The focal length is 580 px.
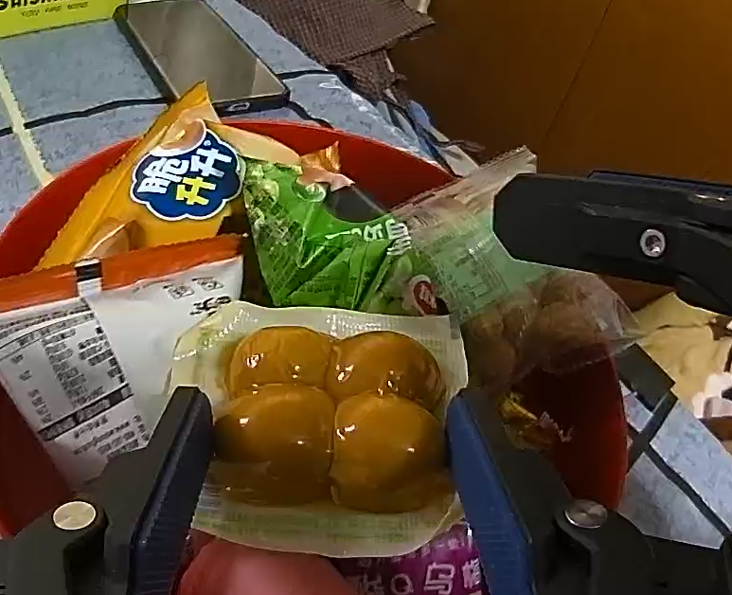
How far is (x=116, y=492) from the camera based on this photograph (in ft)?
0.269

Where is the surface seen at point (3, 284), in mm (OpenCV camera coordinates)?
(-97, -2, 135)

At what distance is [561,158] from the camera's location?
955mm

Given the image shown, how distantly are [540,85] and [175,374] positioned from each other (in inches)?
37.27

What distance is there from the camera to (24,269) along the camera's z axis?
16.8 cm

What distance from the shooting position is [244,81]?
33.9 centimetres

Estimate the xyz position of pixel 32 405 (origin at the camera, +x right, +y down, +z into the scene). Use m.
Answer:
(-0.084, 0.029, 0.129)

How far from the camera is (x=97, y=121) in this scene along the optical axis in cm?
28.7

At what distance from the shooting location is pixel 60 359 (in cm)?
13.1

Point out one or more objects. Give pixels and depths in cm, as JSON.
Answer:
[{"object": "green bag", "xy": [319, 235], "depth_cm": 16.8}, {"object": "orange chip bag", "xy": [177, 188], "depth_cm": 17.5}, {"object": "white-and-orange pack", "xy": [82, 349], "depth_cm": 13.3}, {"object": "dark phone", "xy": [201, 55], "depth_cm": 34.8}]

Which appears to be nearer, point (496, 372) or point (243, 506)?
point (243, 506)

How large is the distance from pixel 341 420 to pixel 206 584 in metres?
0.056

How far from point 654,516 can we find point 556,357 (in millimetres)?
107

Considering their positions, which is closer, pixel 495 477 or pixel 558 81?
pixel 495 477

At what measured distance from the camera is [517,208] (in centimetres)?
11.9

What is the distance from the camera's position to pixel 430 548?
0.147 m

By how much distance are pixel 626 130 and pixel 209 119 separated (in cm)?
83.1

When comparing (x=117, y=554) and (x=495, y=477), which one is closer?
(x=117, y=554)
